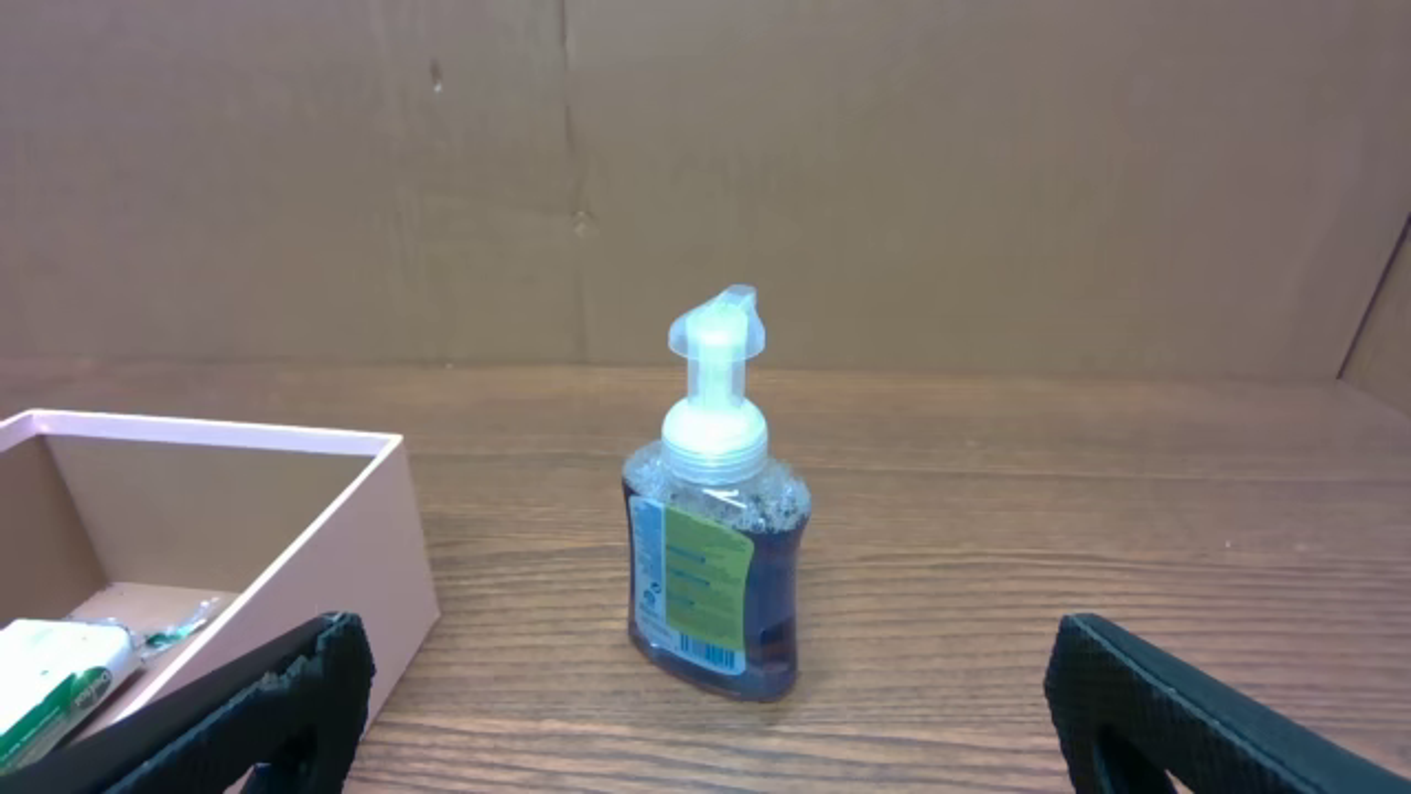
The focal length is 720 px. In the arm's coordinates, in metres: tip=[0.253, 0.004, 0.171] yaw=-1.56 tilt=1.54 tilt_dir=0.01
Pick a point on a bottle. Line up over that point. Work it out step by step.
Bottle: pixel (717, 499)
Spot straight below the gripper: below the picture
Error right in the picture ~ 0.006 m
Error up in the picture ~ 0.160 m
Picture right, in the arm's axes = (cos(yaw), sin(yaw)) = (cos(-1.56), sin(-1.56)) = (0.011, -1.000)
Picture up, in the arm's axes = (-sin(yaw), cos(yaw)) = (1.000, 0.011)
Move = error right * picture right + error up * picture up = 0.006 * (0.011, -1.000) + 0.160 * (1.000, 0.011) = (0.160, -0.004) m
Goal = tip + move = (0.253, 0.004) + (0.160, -0.004) = (0.413, 0.000) m
Distance to move = sqrt(0.160**2 + (-0.004)**2) = 0.160 m
Lined up to begin with (within 0.02 m)? 0.160 >= 0.02, so no
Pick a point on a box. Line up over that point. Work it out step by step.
Box: pixel (168, 510)
Spot straight below the gripper: below the picture
Error right in the picture ~ -0.260 m
Error up in the picture ~ 0.212 m
Picture right, in the arm's axes = (cos(yaw), sin(yaw)) = (cos(-1.56), sin(-1.56)) = (0.011, -1.000)
Picture up, in the arm's axes = (-sin(yaw), cos(yaw)) = (1.000, 0.011)
Move = error right * picture right + error up * picture up = -0.260 * (0.011, -1.000) + 0.212 * (1.000, 0.011) = (0.209, 0.262) m
Goal = tip + move = (0.253, 0.004) + (0.209, 0.262) = (0.462, 0.266) m
Distance to move = sqrt(0.209**2 + 0.262**2) = 0.335 m
Lined up to begin with (within 0.02 m)? 0.335 >= 0.02, so no
